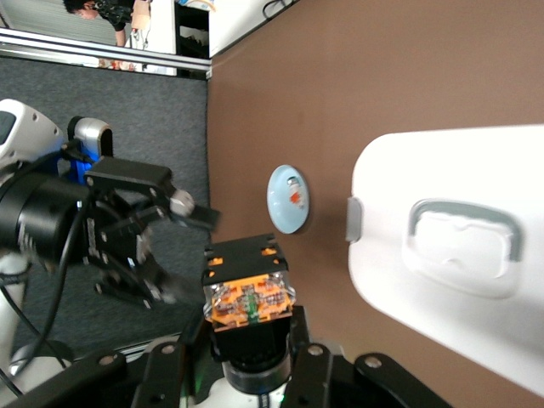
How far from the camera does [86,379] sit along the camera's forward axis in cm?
10.0

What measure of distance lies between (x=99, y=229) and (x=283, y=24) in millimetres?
803

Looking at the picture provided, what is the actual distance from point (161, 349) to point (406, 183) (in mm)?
354

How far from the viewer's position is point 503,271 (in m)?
0.31

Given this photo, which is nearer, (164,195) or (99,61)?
(164,195)

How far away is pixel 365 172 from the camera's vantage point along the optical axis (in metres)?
0.45

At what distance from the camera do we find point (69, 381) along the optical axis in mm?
100

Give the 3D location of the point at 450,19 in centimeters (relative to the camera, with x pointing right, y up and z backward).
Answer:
(26.6, 28.0, -49.1)

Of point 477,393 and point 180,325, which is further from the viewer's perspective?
point 180,325

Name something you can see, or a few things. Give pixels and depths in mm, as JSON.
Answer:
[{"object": "orange switch", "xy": [248, 293], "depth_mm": 131}]

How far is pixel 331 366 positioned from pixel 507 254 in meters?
0.28

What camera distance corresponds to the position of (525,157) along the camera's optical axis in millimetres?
289

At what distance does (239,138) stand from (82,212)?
0.93m

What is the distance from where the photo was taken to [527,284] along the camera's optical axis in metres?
0.29

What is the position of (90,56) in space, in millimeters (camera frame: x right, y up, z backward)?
(-657, 533, -1164)

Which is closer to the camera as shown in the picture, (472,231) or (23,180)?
(23,180)

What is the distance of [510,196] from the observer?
301mm

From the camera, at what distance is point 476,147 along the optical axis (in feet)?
1.06
